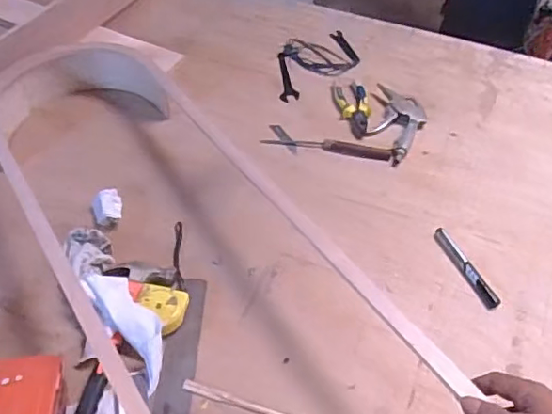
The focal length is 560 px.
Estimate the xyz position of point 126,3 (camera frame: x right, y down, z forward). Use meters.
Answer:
(-0.320, -0.435, 1.192)

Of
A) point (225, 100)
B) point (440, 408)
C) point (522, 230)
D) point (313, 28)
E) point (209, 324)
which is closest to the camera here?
point (440, 408)

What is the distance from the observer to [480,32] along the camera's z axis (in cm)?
212.6

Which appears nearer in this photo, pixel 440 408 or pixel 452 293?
pixel 440 408

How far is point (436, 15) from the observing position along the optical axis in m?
2.353

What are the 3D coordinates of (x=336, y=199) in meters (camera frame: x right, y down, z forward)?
(0.095, -0.011, 0.883)

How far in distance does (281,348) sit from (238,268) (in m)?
0.137

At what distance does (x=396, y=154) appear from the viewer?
0.955m

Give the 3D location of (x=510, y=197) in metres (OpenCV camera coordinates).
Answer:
(0.380, -0.016, 0.905)

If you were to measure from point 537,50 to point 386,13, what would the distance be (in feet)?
2.271

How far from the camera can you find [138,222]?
34.06 inches

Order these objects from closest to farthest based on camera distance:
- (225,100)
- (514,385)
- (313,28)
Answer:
(514,385), (225,100), (313,28)

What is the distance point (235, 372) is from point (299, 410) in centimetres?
9.5

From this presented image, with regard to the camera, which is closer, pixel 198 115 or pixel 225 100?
pixel 198 115

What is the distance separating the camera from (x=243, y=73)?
3.624ft

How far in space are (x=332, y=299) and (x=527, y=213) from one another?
0.357m

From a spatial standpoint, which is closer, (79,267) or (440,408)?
(440,408)

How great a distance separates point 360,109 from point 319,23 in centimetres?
28.9

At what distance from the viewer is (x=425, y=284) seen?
0.801 meters

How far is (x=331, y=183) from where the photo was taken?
902mm

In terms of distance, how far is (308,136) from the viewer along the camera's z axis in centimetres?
98.3

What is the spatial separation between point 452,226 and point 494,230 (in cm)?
6.4

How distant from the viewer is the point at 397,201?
89.4 cm
